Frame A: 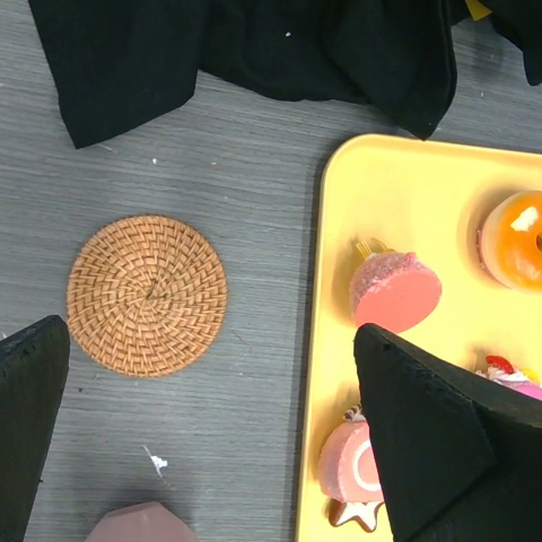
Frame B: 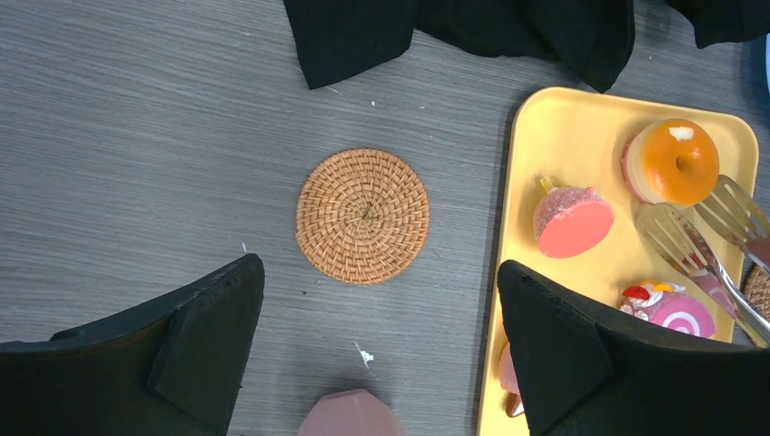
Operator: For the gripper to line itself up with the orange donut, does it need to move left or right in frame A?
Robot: right
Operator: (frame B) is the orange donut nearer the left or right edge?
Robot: right
